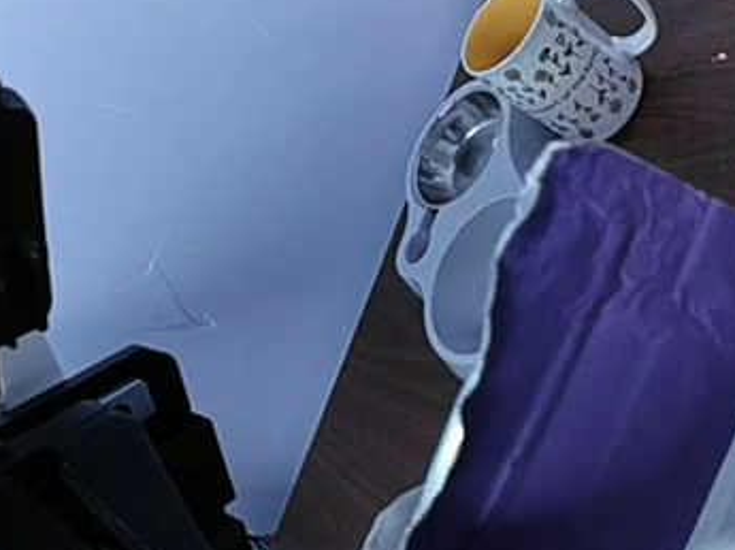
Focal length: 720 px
**Could you check which is nearer to the camera, pixel (584, 22) or pixel (9, 11)?**
Pixel (584, 22)

**Which is closer: pixel (113, 231), pixel (695, 54)?**
Pixel (695, 54)

**I need to know if pixel (216, 131) is closer than 20 inches to the camera. True or false?**
False

**What's the z-distance of pixel (616, 254) from the camera?**
3.6 inches

**distance camera pixel (508, 340)**
3.6 inches

**Pixel (508, 340) and pixel (216, 131): distance?**
26.4 inches

**dist pixel (113, 231) to pixel (9, 11)?**
9.6 inches

